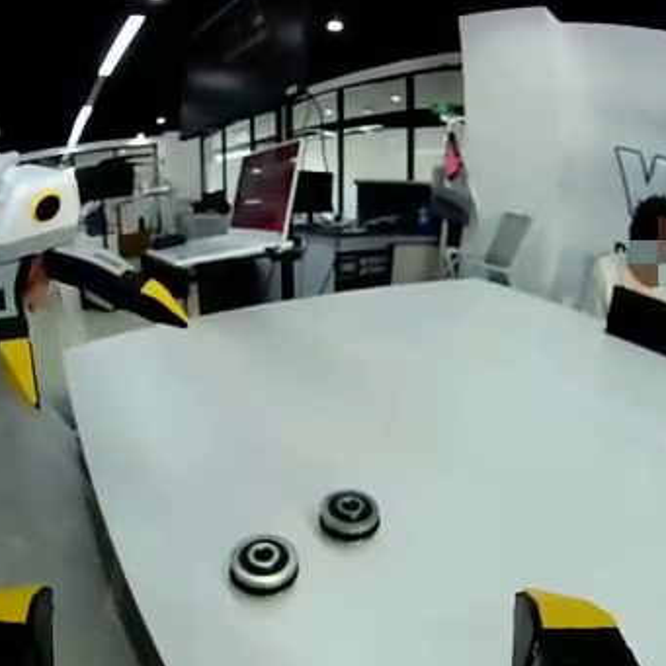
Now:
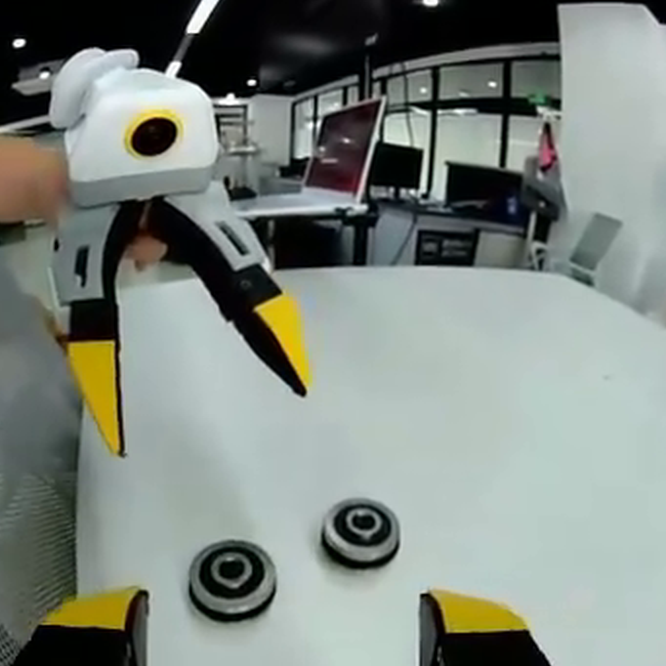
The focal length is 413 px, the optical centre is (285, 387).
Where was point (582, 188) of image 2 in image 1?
[490, 190]
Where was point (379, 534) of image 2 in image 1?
[364, 513]
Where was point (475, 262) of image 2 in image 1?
[393, 276]
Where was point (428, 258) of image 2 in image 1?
[348, 278]
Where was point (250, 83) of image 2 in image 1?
[160, 120]
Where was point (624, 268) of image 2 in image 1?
[537, 261]
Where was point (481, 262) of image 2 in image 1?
[399, 275]
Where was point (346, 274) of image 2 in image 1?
[281, 308]
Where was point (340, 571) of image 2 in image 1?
[339, 544]
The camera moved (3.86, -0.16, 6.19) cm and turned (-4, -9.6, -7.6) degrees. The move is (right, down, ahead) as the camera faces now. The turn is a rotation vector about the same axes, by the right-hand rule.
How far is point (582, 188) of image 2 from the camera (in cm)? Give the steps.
Same point in image 1: (490, 190)
Lens distortion: too large to triangulate
Depth ≈ 169.8 cm
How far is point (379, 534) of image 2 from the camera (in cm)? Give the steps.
Same point in image 1: (364, 513)
Lens distortion: too large to triangulate
Depth ≈ 20.4 cm
